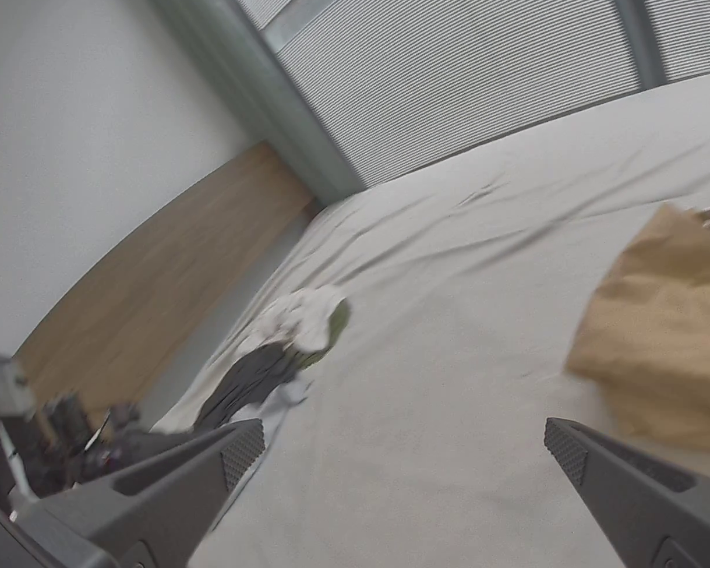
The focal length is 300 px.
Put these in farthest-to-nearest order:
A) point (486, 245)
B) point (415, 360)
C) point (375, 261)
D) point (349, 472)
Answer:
point (375, 261) > point (486, 245) > point (415, 360) > point (349, 472)

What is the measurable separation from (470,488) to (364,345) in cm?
33.1

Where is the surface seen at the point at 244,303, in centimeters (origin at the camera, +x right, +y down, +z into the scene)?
(-45.6, 8.2, 122.5)

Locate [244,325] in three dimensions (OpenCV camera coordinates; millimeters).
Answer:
(-379, 143, 1017)

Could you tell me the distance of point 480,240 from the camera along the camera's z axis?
57.2 cm

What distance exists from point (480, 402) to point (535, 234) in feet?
1.059

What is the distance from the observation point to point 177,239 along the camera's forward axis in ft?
3.453

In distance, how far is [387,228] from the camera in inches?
35.34

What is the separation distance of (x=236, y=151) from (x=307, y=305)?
104.4cm

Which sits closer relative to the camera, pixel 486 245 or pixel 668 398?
pixel 668 398

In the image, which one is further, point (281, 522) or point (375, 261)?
point (375, 261)

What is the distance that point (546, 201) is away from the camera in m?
0.525

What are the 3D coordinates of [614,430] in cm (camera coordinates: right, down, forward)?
(24.2, 14.6, 20.7)

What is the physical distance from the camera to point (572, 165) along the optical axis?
0.554m

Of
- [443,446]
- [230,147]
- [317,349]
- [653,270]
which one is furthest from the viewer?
[230,147]

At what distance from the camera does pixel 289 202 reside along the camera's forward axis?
144.3 centimetres

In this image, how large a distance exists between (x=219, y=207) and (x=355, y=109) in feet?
2.403

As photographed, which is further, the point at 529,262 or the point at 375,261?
the point at 375,261

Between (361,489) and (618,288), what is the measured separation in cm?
38.8

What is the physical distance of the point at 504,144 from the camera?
0.887 m

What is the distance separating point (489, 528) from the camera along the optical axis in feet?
0.759

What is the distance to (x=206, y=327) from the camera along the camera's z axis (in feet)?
3.568

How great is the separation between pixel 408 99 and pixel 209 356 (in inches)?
50.51
